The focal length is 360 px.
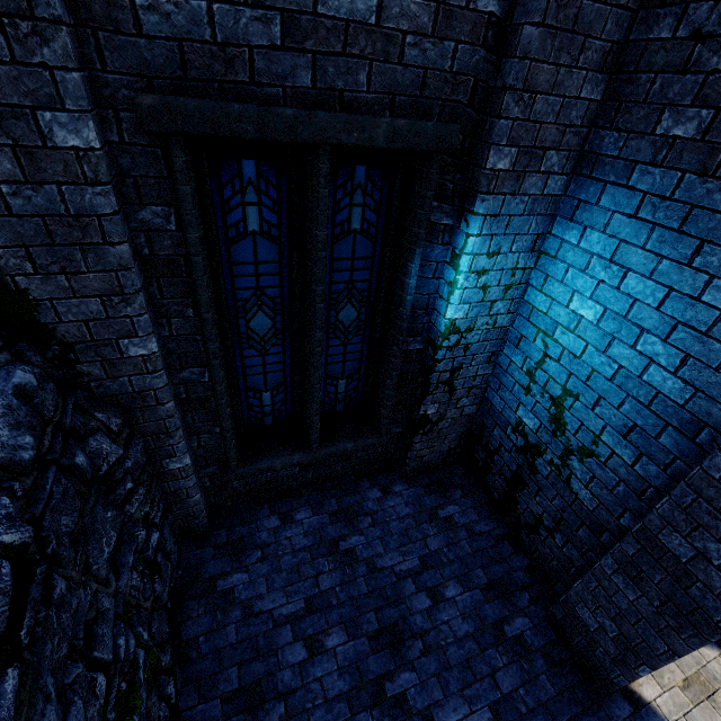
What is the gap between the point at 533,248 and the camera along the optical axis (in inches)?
149

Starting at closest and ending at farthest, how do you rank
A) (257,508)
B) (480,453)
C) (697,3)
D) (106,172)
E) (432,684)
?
(106,172) < (697,3) < (432,684) < (257,508) < (480,453)

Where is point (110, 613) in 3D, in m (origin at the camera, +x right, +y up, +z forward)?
(-1.83, -1.86, 2.65)

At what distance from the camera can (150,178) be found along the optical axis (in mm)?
2533

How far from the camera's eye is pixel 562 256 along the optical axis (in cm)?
375

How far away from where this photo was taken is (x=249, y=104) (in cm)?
239

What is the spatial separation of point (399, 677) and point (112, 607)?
284 cm

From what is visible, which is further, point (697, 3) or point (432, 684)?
point (432, 684)

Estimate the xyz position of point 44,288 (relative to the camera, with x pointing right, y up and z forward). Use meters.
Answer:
(-2.15, 0.49, 2.45)

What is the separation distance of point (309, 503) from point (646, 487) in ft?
12.9

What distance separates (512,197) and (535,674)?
488cm

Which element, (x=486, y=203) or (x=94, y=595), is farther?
(x=486, y=203)

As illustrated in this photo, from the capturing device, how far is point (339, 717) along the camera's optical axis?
11.2 ft

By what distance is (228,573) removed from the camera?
4.31 m

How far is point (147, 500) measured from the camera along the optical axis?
3.59 metres

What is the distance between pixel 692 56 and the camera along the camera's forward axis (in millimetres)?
2574

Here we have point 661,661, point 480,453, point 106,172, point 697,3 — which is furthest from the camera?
point 480,453

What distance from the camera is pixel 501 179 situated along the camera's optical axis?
10.5 feet

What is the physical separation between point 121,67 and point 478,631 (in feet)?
19.3

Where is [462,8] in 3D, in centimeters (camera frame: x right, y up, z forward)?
(73, 253, 259)

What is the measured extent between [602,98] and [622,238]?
1244 millimetres

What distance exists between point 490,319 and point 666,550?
2.58 metres

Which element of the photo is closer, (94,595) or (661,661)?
(94,595)
